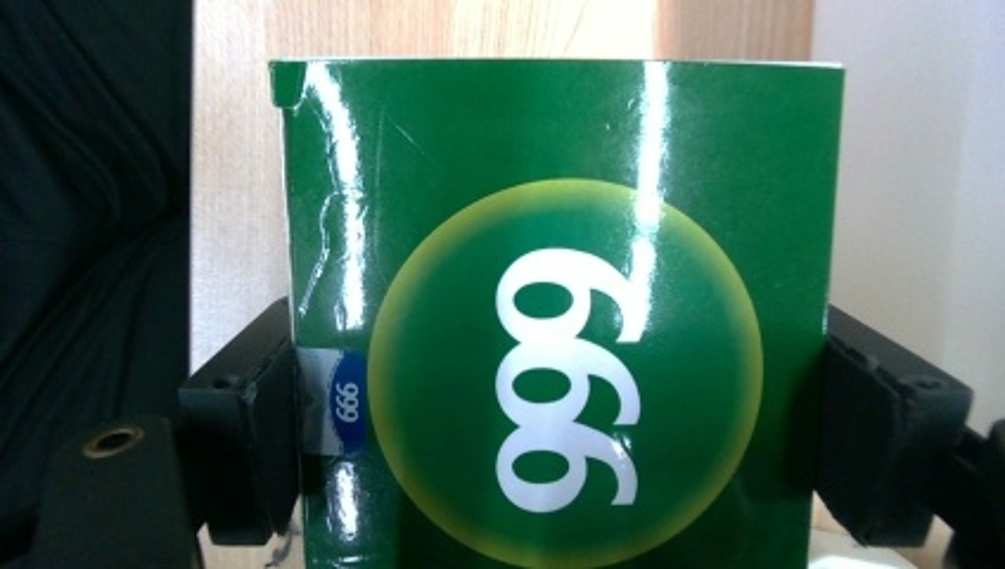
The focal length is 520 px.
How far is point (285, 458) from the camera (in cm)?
7.5
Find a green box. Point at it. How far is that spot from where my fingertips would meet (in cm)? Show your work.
Where the fingertips would meet: at (542, 314), depth ≈ 11.2 cm
Green box: at (562, 214), depth ≈ 7.3 cm
Ahead = object depth - fingertip depth = 7.3 - 11.2 = -3.9 cm
Right of the fingertips ≈ 0.0 cm
Down from the fingertips ≈ -1.6 cm
Total distance = sqrt(ahead^2 + right^2 + down^2) = sqrt((-3.9)^2 + 0.0^2 + (-1.6)^2) = 4.2 cm
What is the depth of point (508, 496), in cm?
7.9
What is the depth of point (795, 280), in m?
0.075
